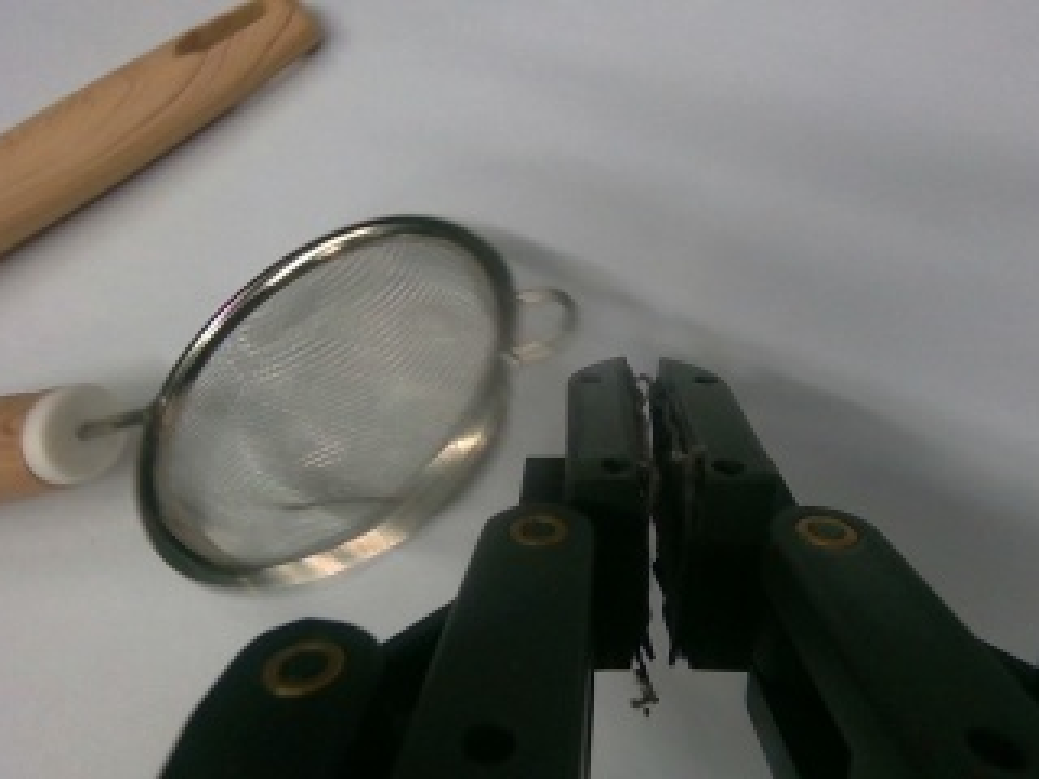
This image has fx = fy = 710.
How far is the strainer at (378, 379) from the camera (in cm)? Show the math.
Real span ≈ 8.8 cm
Edge pixels: (143, 513), (535, 290)
Span in pixels = √((535 - 143)² + (513 - 290)²) = 451 px
Depth = focal length · real span / span in pixels = 710 · 8.8 / 451 = 13.9 cm
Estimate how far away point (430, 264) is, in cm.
14.1
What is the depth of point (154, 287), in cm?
16.2
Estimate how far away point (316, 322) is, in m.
0.142
